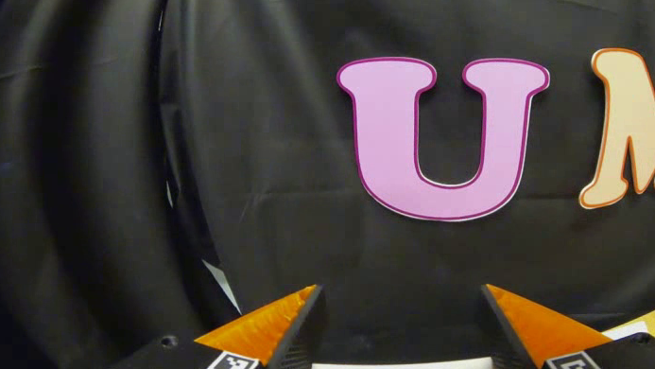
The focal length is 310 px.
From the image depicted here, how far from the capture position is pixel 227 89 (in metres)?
0.422

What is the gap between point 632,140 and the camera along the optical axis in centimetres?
28.9

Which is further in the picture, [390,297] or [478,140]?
[390,297]

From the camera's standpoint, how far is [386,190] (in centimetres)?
46.3

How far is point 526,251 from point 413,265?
0.674 feet

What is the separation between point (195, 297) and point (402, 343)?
0.429m

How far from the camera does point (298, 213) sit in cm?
47.5

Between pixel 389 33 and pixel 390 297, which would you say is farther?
pixel 390 297

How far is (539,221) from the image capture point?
0.405 metres

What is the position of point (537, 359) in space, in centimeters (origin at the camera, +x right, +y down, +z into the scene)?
(6.0, 6.7, 6.4)

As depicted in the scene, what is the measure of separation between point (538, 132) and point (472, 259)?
0.888 ft

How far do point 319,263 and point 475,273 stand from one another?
27.8 centimetres

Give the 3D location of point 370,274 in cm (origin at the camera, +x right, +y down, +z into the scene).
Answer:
(6.9, 18.1, 50.6)

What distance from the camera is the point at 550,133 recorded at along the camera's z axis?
0.347 meters

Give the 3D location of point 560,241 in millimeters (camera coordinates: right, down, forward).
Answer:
(396, 127, 405)

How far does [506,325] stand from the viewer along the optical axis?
90mm

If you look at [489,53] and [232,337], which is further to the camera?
[489,53]

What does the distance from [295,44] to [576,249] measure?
2.075 feet

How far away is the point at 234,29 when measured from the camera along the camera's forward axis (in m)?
0.404

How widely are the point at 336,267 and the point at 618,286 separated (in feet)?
2.017

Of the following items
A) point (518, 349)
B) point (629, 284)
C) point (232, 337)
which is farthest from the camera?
point (629, 284)

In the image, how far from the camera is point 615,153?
0.309 m

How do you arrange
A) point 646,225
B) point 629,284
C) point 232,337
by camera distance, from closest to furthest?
point 232,337 < point 646,225 < point 629,284
